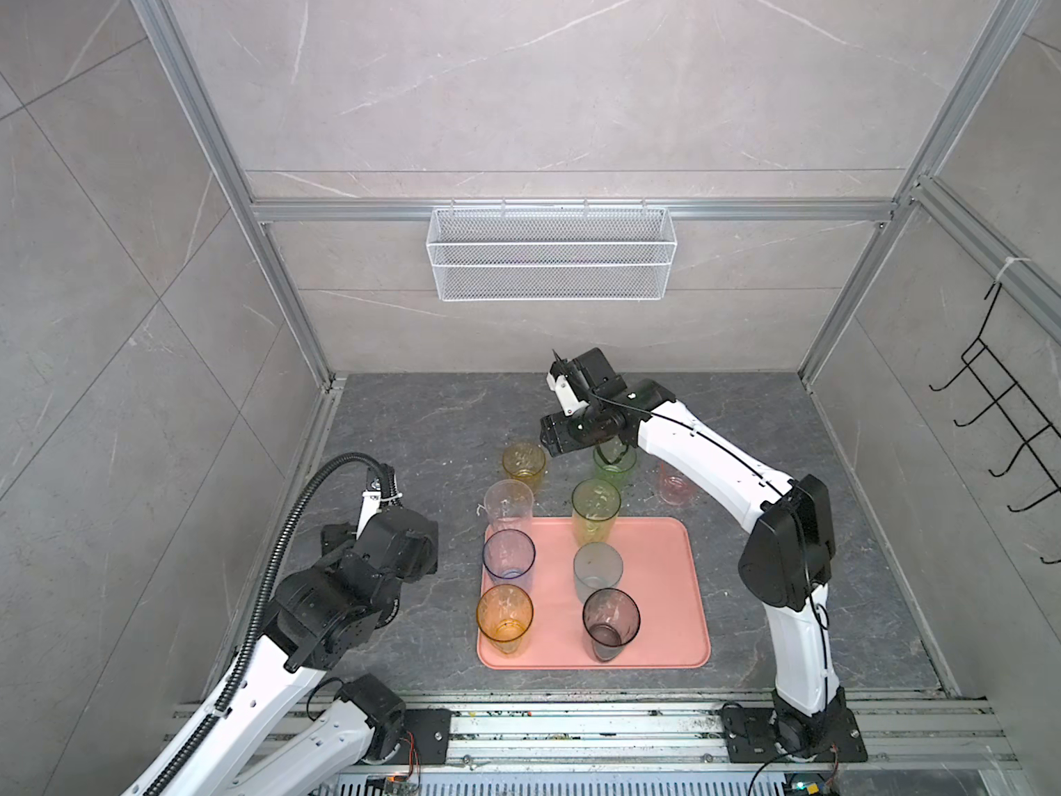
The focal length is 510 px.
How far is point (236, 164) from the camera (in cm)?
87.8
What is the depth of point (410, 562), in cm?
52.4
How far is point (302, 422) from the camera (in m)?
1.207
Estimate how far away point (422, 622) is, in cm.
86.0
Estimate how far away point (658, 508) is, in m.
1.004
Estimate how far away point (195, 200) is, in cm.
83.2
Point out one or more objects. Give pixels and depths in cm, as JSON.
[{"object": "white wire mesh basket", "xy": [477, 261], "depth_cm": 90.4}]
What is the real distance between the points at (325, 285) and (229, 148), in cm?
29.2
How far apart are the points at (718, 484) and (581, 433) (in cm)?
25.4
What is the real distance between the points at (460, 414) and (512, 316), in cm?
25.1
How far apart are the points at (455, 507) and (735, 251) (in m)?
0.763
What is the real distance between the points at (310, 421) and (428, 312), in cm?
39.6
